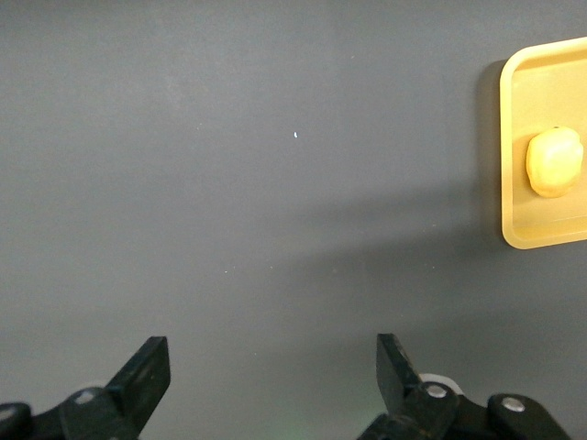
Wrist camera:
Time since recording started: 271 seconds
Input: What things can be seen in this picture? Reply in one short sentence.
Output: A yellow tray holding a rounded yellow object, and two black gripper fingers, are seen over a grey surface.
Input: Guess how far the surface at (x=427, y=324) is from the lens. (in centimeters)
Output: 54.8cm
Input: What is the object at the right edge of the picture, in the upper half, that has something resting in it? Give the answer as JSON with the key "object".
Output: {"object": "yellow tray"}
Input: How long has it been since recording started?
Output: 271 seconds
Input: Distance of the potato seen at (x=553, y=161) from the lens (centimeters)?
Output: 44.2cm
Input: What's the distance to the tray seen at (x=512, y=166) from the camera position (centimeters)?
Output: 48.5cm
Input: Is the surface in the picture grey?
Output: Yes, it's grey.
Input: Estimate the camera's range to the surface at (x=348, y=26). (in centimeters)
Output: 43.9cm
